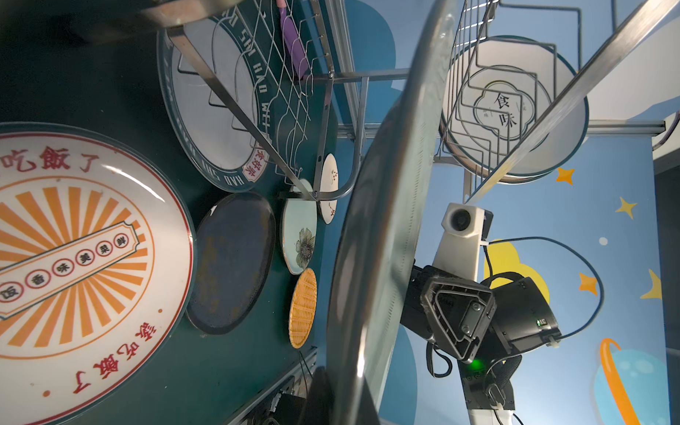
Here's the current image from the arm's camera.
Prompt: From where this photo was taken, how far away is the point at x=492, y=201 (millimetres)?
Response: 806 millimetres

Prompt: From where this photo was taken, how far away is the point at x=342, y=31 (millimetres)?
Response: 535 millimetres

Prompt: From where this photo was taken, how far away is the point at x=90, y=92 (millimetres)?
Response: 180 millimetres

Prompt: From where this photo was taken, how far away is the point at x=581, y=246 (millimetres)?
Response: 737 millimetres

Prompt: From where this photo was taken, how far away is the point at x=204, y=4 (millimetres)?
Response: 139 millimetres

Prompt: From where this photo was taken, how far away is the point at x=46, y=198 (millimetres)?
Response: 151 millimetres

Prompt: Please compute the straight-line distance between the point at x=46, y=198 and the point at x=204, y=4. Answer in millimetres.
Response: 146 millimetres

Prompt: What's the distance to the point at x=83, y=167 from the camera position (millimetres)?
Response: 166 millimetres

